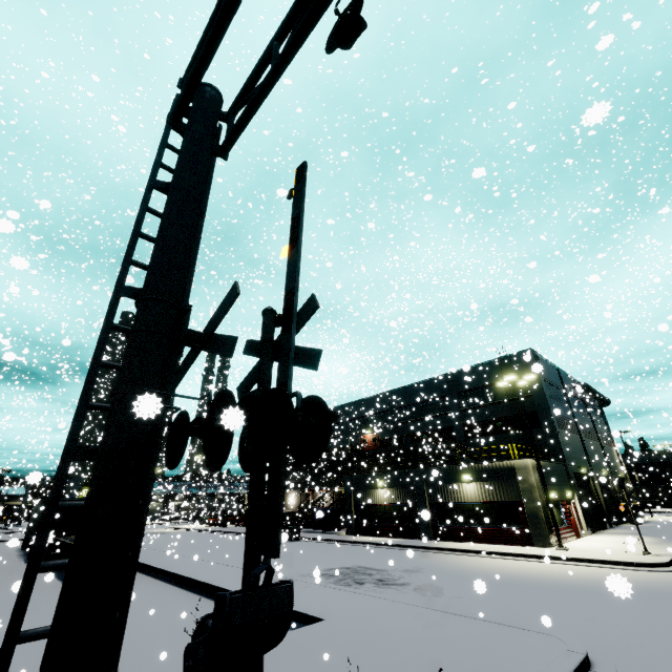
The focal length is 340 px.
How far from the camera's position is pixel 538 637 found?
23.6ft

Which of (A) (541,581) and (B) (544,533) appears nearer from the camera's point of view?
(A) (541,581)

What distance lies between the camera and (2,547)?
33312 millimetres

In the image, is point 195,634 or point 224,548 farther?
point 224,548

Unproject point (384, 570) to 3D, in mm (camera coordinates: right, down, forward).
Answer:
(2318, 11142, 15953)

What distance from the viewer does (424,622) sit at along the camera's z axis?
8.30 metres

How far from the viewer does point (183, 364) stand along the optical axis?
4.44 metres

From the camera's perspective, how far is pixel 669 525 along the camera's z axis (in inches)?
1179

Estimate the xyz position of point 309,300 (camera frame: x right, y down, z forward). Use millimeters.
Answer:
(-340, -446, 4262)

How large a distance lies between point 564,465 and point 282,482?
30998 millimetres

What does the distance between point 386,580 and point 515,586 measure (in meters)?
4.87

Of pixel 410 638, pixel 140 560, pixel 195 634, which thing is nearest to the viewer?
pixel 195 634

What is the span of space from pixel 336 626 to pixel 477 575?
9092 millimetres

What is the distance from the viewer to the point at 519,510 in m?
21.3

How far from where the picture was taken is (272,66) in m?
4.52

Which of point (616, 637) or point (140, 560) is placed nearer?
point (616, 637)

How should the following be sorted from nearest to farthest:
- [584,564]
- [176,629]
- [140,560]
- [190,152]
1. [190,152]
2. [176,629]
3. [584,564]
4. [140,560]

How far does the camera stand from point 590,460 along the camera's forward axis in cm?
3197

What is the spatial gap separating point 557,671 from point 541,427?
88.2ft

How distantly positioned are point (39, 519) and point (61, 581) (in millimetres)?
11071

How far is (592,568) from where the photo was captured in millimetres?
15016

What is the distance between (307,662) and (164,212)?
8.27 metres

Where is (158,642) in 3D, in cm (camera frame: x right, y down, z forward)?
(-472, 811, 891)
